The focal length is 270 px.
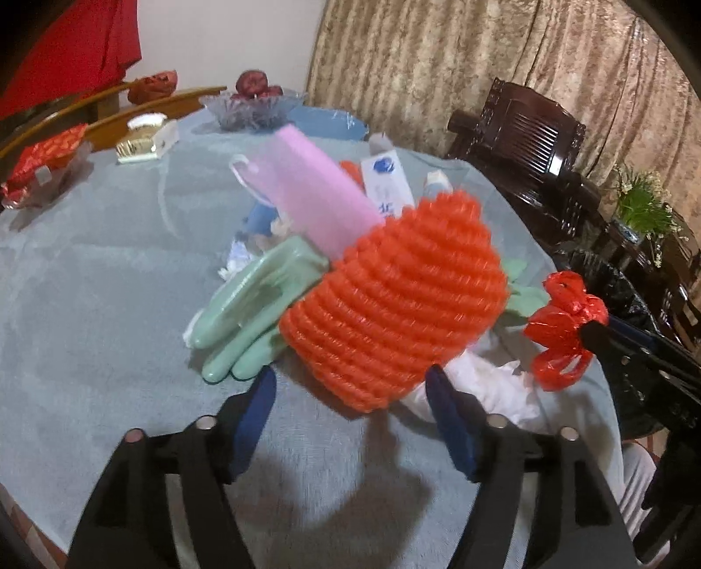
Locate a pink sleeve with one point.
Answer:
[316,201]

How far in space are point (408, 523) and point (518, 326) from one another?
7.31 inches

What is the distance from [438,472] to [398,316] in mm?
95

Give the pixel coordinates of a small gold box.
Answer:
(143, 140)

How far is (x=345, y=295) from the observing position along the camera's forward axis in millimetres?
112

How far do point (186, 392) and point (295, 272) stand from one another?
96 mm

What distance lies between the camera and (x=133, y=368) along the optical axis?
125 mm

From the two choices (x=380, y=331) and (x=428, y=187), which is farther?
(x=428, y=187)

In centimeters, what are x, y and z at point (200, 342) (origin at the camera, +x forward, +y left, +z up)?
(11.4, 7.2, -2.2)

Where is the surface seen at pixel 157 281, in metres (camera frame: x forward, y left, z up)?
(0.175, 0.154, 0.013)

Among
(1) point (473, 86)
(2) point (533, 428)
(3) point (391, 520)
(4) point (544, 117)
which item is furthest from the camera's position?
(1) point (473, 86)

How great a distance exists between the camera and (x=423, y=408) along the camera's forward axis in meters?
0.126

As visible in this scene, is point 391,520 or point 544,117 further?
point 544,117

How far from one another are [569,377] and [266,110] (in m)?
0.639

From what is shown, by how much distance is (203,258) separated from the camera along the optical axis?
0.658ft

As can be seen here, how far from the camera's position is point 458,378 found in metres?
0.124

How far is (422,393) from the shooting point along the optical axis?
0.126m

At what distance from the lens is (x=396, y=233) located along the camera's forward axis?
0.107 m

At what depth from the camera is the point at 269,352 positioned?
0.147 m

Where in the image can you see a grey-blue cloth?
[88, 262]

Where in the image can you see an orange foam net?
(394, 302)
